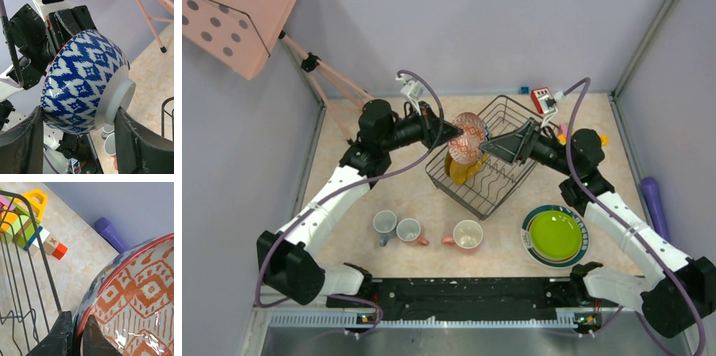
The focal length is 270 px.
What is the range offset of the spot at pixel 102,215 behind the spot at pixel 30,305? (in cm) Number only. 30.3
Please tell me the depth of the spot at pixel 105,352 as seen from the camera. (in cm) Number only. 8.9
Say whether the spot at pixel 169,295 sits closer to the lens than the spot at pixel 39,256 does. Yes.
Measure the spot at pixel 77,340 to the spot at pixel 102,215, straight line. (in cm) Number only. 75.6
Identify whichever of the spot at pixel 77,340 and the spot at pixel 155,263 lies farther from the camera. spot at pixel 155,263
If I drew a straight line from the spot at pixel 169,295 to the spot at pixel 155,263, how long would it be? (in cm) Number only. 2.5
